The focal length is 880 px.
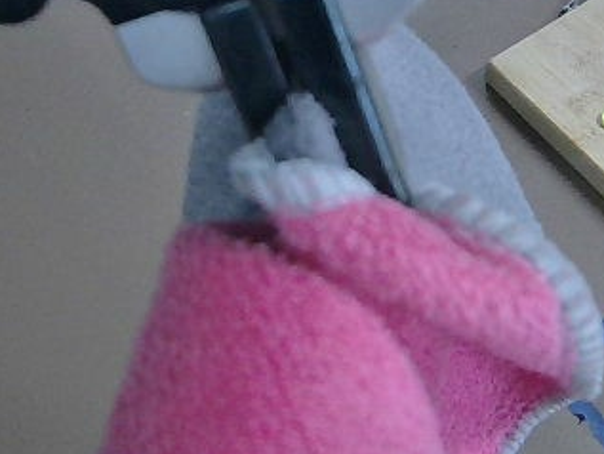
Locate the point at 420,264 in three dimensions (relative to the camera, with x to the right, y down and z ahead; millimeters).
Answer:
(17, 5, 130)

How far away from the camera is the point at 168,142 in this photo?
48.7cm

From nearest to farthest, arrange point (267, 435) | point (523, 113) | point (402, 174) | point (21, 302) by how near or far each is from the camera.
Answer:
point (267, 435) < point (402, 174) < point (21, 302) < point (523, 113)

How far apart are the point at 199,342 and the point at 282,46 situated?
45mm

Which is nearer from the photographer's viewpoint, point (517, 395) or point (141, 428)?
point (141, 428)

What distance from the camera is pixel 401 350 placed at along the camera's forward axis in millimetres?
134

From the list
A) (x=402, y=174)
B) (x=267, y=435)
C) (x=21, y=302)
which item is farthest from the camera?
(x=21, y=302)

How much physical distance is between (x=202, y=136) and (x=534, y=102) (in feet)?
1.171

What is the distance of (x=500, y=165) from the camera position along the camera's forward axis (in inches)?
6.47

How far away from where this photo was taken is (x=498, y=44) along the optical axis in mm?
508

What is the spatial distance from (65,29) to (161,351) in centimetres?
43.7

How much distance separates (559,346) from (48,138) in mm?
405

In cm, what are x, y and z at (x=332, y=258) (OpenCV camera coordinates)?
(0.4, 0.4, 12.8)

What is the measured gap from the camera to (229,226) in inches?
5.43

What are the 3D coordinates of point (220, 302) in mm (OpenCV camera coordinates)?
(-12, 11, 130)

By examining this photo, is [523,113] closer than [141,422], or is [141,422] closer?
[141,422]

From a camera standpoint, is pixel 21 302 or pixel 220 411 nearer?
pixel 220 411

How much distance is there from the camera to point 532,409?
151 millimetres

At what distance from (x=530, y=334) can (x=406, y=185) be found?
30 millimetres

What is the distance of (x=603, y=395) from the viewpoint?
411 mm

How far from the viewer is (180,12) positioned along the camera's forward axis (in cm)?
12.3

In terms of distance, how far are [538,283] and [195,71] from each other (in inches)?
2.40

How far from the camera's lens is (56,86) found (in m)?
0.509
